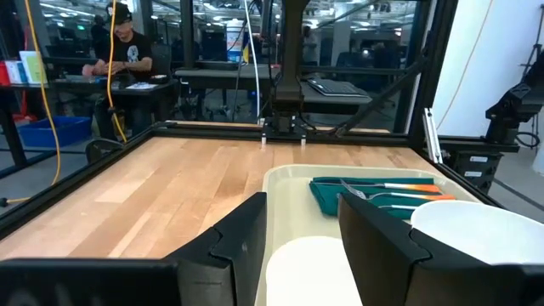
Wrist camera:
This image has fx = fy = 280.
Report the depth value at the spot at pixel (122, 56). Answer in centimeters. roughly 217.0 cm
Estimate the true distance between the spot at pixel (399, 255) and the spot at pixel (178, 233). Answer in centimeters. roughly 36.6 cm
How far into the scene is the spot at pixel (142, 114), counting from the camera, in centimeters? roughly 206.9 cm
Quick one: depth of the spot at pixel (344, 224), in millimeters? roughly 98 mm
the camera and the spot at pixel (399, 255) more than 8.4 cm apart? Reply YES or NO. NO
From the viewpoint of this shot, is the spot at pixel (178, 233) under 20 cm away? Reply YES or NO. NO
